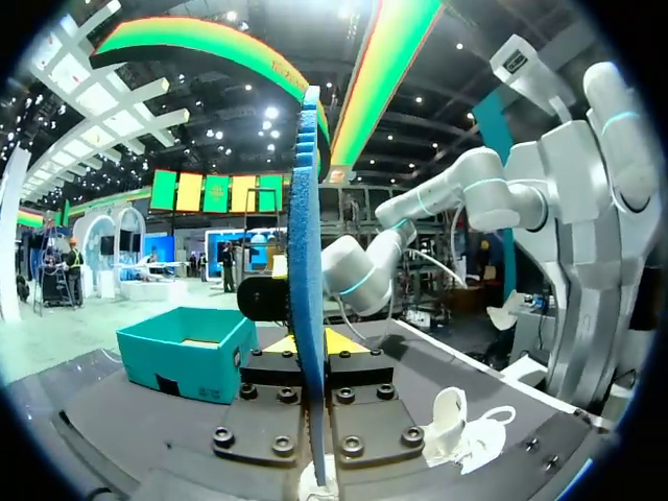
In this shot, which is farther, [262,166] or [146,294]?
[262,166]

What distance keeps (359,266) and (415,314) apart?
9.505ft

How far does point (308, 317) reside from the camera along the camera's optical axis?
0.060 meters

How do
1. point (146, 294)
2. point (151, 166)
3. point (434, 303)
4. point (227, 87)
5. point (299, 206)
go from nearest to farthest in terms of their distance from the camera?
point (299, 206), point (434, 303), point (227, 87), point (146, 294), point (151, 166)

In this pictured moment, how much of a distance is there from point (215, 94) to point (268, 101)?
127.8 centimetres

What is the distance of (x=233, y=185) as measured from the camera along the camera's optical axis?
20.949ft

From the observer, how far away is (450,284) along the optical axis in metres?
2.740

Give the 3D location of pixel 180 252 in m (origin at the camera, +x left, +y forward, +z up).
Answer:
(4.573, 5.801, -0.067)

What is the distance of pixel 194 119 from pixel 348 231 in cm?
499.4

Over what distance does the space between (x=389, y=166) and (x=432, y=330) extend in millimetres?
5674

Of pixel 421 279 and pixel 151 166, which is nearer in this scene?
pixel 421 279

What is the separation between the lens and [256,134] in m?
5.084

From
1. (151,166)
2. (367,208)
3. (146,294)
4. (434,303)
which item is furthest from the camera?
(151,166)

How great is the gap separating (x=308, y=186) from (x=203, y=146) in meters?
6.919

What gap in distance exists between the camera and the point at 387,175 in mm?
6747

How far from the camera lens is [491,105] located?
4.877 feet

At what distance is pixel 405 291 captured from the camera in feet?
8.133

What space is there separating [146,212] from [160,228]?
730 mm

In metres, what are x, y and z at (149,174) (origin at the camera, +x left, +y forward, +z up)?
(5.918, 5.301, 2.511)

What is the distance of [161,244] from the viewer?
5388 mm

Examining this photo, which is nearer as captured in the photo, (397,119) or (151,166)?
(397,119)

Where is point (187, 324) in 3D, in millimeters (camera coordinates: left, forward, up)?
(512, 661, -272)

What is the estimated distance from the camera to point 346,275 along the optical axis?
44.9 cm
